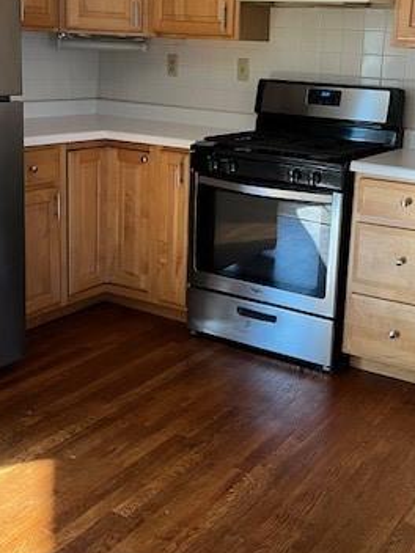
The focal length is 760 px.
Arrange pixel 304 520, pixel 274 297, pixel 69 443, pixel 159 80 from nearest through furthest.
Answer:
1. pixel 304 520
2. pixel 69 443
3. pixel 274 297
4. pixel 159 80

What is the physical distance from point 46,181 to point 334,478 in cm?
184

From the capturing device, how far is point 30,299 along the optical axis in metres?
3.53

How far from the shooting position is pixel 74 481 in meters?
2.43

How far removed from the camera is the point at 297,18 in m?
3.59

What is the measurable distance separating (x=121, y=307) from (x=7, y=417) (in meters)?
1.25

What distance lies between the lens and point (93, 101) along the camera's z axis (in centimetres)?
431

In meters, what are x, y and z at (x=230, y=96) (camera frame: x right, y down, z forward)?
(0.12, -0.94, 3.91)

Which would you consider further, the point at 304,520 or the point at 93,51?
the point at 93,51

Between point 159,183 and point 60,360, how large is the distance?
93 cm

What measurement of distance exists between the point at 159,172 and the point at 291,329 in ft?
3.22

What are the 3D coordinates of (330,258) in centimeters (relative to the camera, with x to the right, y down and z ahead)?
(51, -7, 310)

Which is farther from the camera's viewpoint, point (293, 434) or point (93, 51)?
point (93, 51)

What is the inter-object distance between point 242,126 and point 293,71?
0.40 meters

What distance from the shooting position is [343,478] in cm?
246

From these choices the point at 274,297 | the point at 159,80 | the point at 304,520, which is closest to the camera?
the point at 304,520

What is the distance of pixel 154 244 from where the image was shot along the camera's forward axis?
146 inches

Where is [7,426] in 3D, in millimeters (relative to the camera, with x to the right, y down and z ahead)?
(-694, 518, 2764)

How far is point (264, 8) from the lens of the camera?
11.9ft

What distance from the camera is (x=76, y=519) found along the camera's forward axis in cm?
224

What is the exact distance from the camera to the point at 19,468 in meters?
2.50

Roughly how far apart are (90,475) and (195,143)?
156 cm

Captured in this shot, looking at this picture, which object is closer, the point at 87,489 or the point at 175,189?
the point at 87,489
